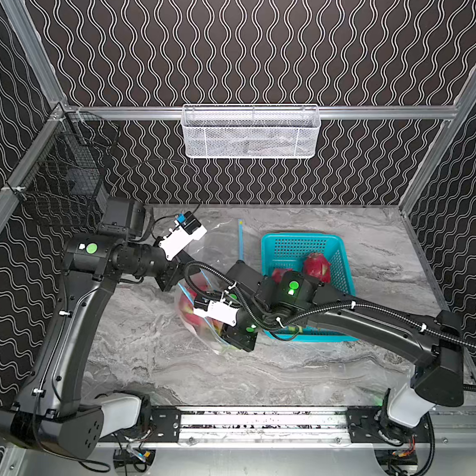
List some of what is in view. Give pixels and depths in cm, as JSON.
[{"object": "aluminium base rail", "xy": [225, 427], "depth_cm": 77.1}]
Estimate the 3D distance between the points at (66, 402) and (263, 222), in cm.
88.6
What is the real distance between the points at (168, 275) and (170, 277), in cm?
0.9
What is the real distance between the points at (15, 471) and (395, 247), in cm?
123.3
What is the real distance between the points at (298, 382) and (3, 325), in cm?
73.3
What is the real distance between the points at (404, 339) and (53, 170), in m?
1.008
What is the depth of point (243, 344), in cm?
60.8
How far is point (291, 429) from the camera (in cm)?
76.9
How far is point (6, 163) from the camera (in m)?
0.731
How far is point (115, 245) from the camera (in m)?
0.461
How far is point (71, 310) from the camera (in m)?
0.416
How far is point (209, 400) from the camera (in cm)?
79.9
